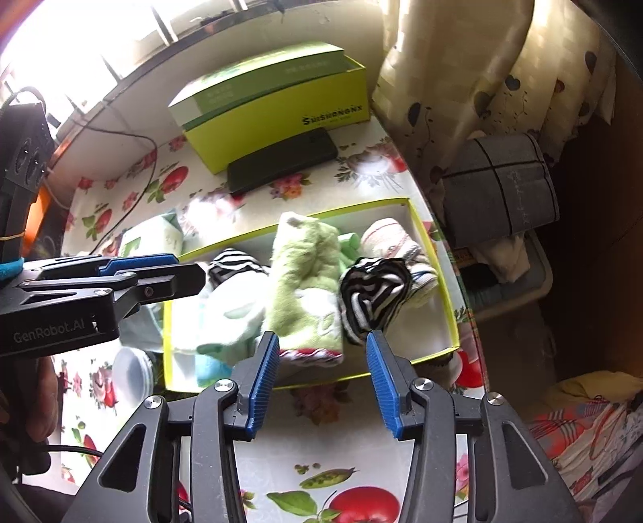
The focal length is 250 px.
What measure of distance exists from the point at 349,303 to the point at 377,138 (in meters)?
0.266

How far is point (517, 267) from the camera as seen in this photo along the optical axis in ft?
1.442

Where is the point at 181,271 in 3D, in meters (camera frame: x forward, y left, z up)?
(0.121, 0.077, 0.001)

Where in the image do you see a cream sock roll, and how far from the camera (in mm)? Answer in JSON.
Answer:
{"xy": [394, 241], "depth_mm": 201}

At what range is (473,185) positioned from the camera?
42.7 centimetres

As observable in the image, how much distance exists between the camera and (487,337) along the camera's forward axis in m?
0.560

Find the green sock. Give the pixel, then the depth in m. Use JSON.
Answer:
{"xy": [302, 282], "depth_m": 0.172}

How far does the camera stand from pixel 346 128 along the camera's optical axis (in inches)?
13.44

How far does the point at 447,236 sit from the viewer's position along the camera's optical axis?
18.70 inches

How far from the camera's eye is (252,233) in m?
0.251

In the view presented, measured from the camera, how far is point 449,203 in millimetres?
446

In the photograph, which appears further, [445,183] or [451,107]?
[445,183]

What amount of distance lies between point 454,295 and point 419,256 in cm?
5.9

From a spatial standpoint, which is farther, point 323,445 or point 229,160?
point 229,160

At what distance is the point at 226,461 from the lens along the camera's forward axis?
0.154 ft

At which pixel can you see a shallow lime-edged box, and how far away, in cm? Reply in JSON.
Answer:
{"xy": [362, 205], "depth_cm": 23.7}

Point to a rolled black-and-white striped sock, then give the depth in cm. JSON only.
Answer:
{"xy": [370, 294], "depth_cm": 17.9}

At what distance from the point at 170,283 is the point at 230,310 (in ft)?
0.238

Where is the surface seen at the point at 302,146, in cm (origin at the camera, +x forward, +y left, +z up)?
(32.5, 2.8, 18.4)

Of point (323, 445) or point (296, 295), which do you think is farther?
point (323, 445)

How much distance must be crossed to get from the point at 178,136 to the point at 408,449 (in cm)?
67.7
